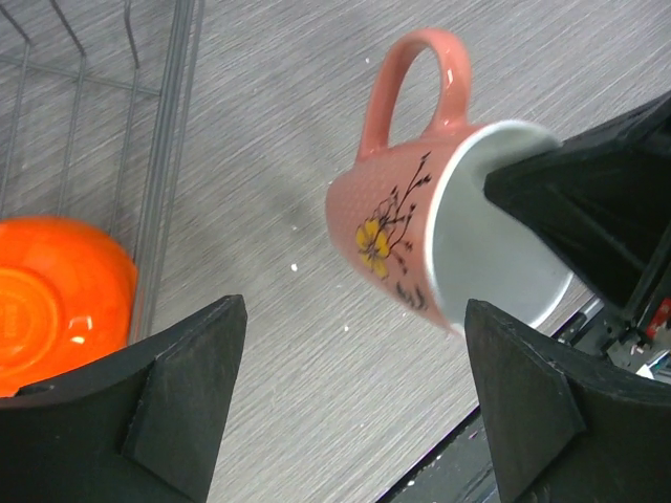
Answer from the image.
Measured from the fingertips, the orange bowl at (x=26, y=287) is 17 cm away.
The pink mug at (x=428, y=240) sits 14 cm from the camera.
